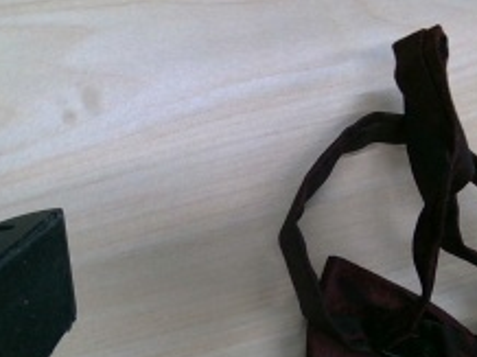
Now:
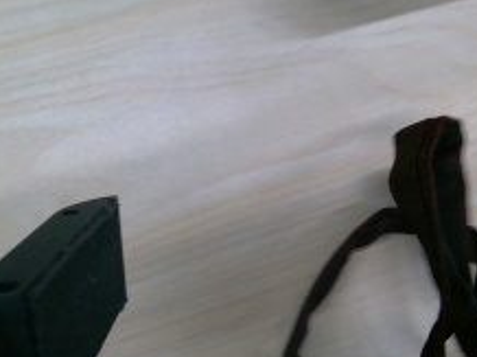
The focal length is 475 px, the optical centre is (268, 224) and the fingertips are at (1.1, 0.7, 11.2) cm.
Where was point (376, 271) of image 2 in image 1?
[364, 175]
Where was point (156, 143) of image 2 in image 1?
[171, 48]
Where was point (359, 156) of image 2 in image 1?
[353, 75]
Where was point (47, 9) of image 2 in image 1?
out of view
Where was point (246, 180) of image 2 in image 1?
[251, 86]
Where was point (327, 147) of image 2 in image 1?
[326, 64]
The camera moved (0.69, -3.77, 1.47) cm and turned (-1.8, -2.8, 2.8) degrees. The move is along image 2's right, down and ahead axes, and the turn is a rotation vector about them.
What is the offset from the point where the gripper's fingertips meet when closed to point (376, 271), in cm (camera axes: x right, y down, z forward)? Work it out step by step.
In image 1: (364, 175)
Lens distortion: small
With the camera's turn undone = (364, 175) rotated by (1.8, 2.8, -2.8) degrees = (386, 154)
Parallax in y = 154 − 271 = -117 px
Pixels from centre = 154 − 224 = -70 px
Depth = (focal length × move down − pixels from centre × move ahead) ÷ parallax = (475 × (-3.77) − (-70) × 1.47) ÷ (-117) = (-1790.75 − (-102.9)) ÷ (-117) = -1687.85 ÷ (-117) = 14.4 cm
Right of the camera = (x − centre x) × depth ÷ focal length = (376 − 268) × 14.4 ÷ 475 = 3.3 cm
Down from the camera = (y − centre y) × depth ÷ focal length = (271 − 224) × 14.4 ÷ 475 = 1.4 cm
From the fingertips = (right, down, depth) − fingertips = (3.3, 1.4, 14.4) − (1.1, 0.7, 11.2) = (2.2, 0.7, 3.2) cm
Would closing now pinch that exact spot? no
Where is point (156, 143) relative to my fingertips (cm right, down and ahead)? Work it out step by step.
In image 1: (171, 48)
Lens distortion: small
With the camera's turn undone = (171, 48) rotated by (1.8, 2.8, -2.8) degrees = (185, 37)
Parallax in y = 37 − 143 = -106 px
Pixels from centre = 37 − 224 = -187 px
Depth = (focal length × move down − pixels from centre × move ahead) ÷ parallax = (475 × (-3.77) − (-187) × 1.47) ÷ (-106) = (-1790.75 − (-274.89)) ÷ (-106) = -1515.86 ÷ (-106) = 14.3 cm
Right of the camera = (x − centre x) × depth ÷ focal length = (156 − 268) × 14.3 ÷ 475 = -3.4 cm
Down from the camera = (y − centre y) × depth ÷ focal length = (143 − 224) × 14.3 ÷ 475 = -2.4 cm
From the fingertips = (right, down, depth) − fingertips = (-3.4, -2.4, 14.3) − (1.1, 0.7, 11.2) = (-4.5, -3.1, 3.1) cm
Would closing now pinch that exact spot? no
